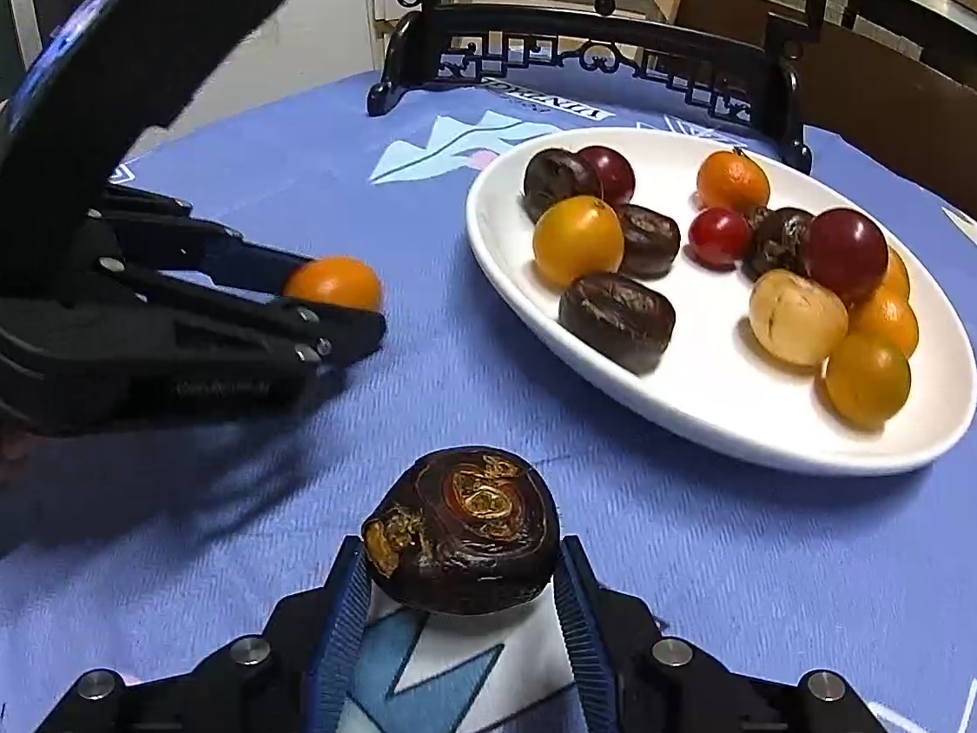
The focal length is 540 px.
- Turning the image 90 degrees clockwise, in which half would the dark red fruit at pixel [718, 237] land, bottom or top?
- bottom
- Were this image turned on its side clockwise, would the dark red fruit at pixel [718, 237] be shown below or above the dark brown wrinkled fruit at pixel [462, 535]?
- below
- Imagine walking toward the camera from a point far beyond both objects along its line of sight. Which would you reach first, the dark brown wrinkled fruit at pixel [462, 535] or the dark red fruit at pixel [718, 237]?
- the dark red fruit
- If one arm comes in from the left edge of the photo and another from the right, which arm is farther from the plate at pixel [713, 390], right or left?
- left
